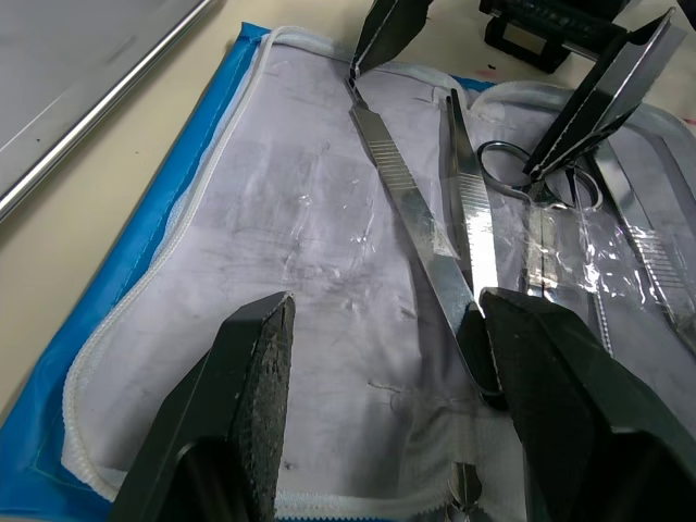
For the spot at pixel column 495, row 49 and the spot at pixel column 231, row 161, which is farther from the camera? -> spot at pixel column 495, row 49
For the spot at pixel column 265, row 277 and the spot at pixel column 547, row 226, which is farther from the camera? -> spot at pixel column 547, row 226
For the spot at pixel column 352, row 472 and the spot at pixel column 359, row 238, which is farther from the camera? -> spot at pixel column 359, row 238
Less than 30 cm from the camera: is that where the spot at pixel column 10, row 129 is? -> Yes.
